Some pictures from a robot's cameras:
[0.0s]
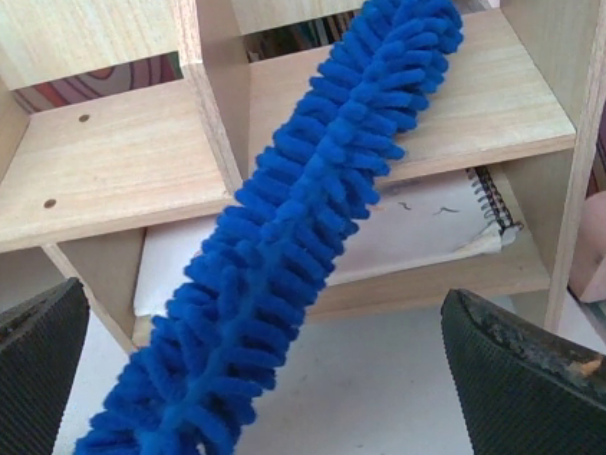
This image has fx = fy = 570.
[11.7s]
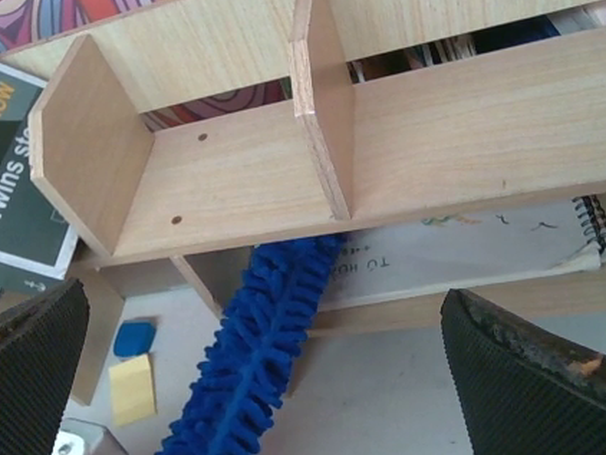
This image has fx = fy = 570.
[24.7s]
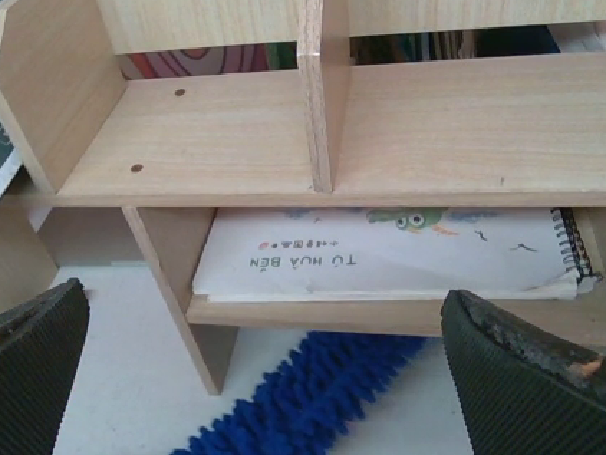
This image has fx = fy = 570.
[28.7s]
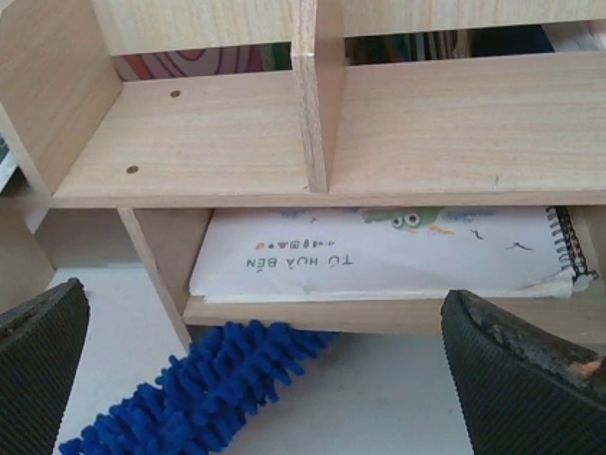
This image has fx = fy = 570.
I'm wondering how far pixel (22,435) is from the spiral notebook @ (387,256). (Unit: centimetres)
about 35.1 cm
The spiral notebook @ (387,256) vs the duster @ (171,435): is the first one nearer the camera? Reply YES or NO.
NO
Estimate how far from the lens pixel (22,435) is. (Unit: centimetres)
about 10.8 cm
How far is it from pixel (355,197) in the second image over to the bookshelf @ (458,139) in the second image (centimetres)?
about 7.8 cm
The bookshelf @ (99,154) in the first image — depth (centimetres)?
about 39.0 cm
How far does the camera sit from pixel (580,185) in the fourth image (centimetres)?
about 30.7 cm
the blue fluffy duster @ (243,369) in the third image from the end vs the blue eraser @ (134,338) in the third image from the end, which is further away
the blue eraser
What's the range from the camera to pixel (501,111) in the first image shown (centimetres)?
about 33.1 cm
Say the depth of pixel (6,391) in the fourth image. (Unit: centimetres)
about 10.2 cm
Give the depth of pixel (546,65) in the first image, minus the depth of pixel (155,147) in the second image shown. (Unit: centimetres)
-16.0 cm
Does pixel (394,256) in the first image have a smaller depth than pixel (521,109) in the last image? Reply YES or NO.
NO
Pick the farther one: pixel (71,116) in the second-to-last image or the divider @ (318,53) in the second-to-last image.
pixel (71,116) in the second-to-last image
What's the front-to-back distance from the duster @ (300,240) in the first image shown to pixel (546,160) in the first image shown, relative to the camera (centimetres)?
about 11.3 cm
